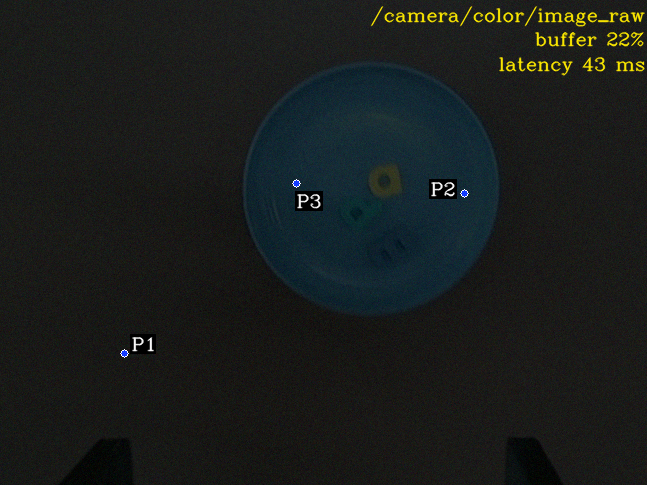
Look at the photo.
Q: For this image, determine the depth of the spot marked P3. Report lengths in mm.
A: 499 mm
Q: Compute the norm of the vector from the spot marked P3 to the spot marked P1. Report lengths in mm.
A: 206 mm
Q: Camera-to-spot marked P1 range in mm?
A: 545 mm
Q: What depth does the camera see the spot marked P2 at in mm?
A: 497 mm
